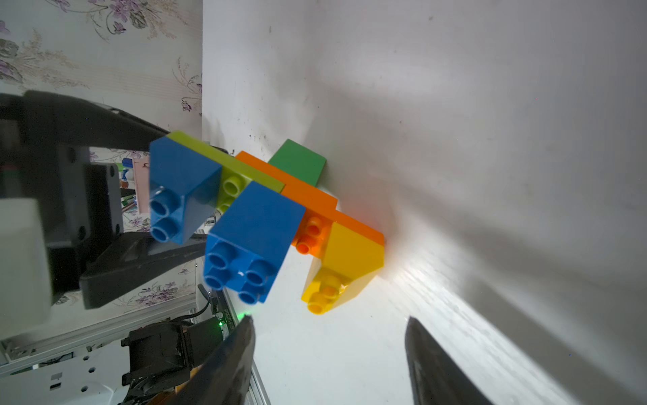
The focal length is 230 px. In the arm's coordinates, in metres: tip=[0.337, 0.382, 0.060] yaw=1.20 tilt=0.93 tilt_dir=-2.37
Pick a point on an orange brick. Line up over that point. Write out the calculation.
Orange brick: pixel (307, 196)
Where the gripper would land: (398, 289)
Error right in the picture: about -0.034 m
Error up in the picture: about 0.049 m
Picture right, in the arm's axes = (cos(yaw), sin(yaw)) = (cos(1.20), sin(1.20)) = (0.362, 0.932)
Picture up, in the arm's axes = (-sin(yaw), cos(yaw)) = (-0.932, 0.362)
Move = error right * picture right + error up * picture up = -0.034 * (0.362, 0.932) + 0.049 * (-0.932, 0.362) = (-0.058, -0.014) m
New position = tip + move = (0.337, 0.382) + (-0.058, -0.014) = (0.279, 0.368) m
Distance to move = sqrt((-0.058)^2 + (-0.014)^2) = 0.060 m
Lined up already (within 0.02 m)? 0.060 >= 0.02, so no
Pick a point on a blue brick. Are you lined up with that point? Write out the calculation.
Blue brick: pixel (182, 186)
Where the gripper would land: (398, 289)
Error right in the picture: about -0.052 m
Error up in the picture: about 0.055 m
Picture right, in the arm's axes = (cos(yaw), sin(yaw)) = (cos(1.20), sin(1.20)) = (0.362, 0.932)
Picture up, in the arm's axes = (-sin(yaw), cos(yaw)) = (-0.932, 0.362)
Move = error right * picture right + error up * picture up = -0.052 * (0.362, 0.932) + 0.055 * (-0.932, 0.362) = (-0.070, -0.029) m
New position = tip + move = (0.337, 0.382) + (-0.070, -0.029) = (0.267, 0.353) m
Distance to move = sqrt((-0.070)^2 + (-0.029)^2) = 0.076 m
Lined up (within 0.02 m)? 0.076 >= 0.02, so no
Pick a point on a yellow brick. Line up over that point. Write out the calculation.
Yellow brick: pixel (353, 252)
Where the gripper would land: (398, 289)
Error right in the picture: about -0.007 m
Error up in the picture: about 0.024 m
Picture right, in the arm's axes = (cos(yaw), sin(yaw)) = (cos(1.20), sin(1.20)) = (0.362, 0.932)
Picture up, in the arm's axes = (-sin(yaw), cos(yaw)) = (-0.932, 0.362)
Move = error right * picture right + error up * picture up = -0.007 * (0.362, 0.932) + 0.024 * (-0.932, 0.362) = (-0.025, 0.002) m
New position = tip + move = (0.337, 0.382) + (-0.025, 0.002) = (0.312, 0.384) m
Distance to move = sqrt((-0.025)^2 + 0.002^2) = 0.025 m
Lined up already (within 0.02 m)? 0.025 >= 0.02, so no
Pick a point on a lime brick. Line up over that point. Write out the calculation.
Lime brick: pixel (231, 176)
Where the gripper would land: (398, 289)
Error right in the picture: about -0.057 m
Error up in the picture: about 0.058 m
Picture right, in the arm's axes = (cos(yaw), sin(yaw)) = (cos(1.20), sin(1.20)) = (0.362, 0.932)
Picture up, in the arm's axes = (-sin(yaw), cos(yaw)) = (-0.932, 0.362)
Move = error right * picture right + error up * picture up = -0.057 * (0.362, 0.932) + 0.058 * (-0.932, 0.362) = (-0.075, -0.032) m
New position = tip + move = (0.337, 0.382) + (-0.075, -0.032) = (0.262, 0.350) m
Distance to move = sqrt((-0.075)^2 + (-0.032)^2) = 0.082 m
Lined up already (within 0.02 m)? 0.082 >= 0.02, so no
